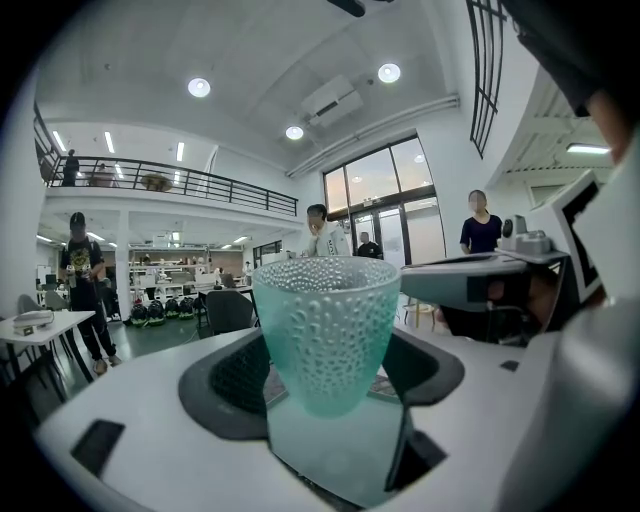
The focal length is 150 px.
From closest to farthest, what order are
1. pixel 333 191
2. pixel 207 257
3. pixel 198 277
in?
pixel 198 277, pixel 207 257, pixel 333 191

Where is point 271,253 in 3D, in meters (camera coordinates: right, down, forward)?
(-2.446, -0.102, 7.070)

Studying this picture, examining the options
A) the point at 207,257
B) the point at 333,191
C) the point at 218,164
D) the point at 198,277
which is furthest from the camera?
the point at 333,191

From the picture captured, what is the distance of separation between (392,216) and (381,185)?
3.310 ft

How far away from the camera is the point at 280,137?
4567mm

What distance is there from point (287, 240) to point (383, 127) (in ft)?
17.22

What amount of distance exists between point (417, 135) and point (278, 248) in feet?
21.88

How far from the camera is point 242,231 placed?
5.11m

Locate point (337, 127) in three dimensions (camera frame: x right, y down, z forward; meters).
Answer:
(0.511, -4.309, 4.167)

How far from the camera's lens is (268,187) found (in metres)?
4.95

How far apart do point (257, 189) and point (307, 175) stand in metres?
2.09

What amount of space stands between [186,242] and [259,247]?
3503mm

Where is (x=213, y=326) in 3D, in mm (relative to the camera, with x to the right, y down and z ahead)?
(-977, 639, 1114)

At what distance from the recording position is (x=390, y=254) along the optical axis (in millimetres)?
3978

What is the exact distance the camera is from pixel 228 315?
45.37 inches

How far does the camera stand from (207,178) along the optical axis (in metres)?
3.41

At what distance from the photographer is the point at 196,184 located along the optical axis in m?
3.15

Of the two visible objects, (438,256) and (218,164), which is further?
(218,164)

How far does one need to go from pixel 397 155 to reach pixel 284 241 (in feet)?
16.99

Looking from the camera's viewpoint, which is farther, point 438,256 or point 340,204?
point 340,204

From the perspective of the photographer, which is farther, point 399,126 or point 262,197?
point 262,197

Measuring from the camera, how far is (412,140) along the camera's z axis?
338.9 centimetres

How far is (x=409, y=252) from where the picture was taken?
364.7 centimetres
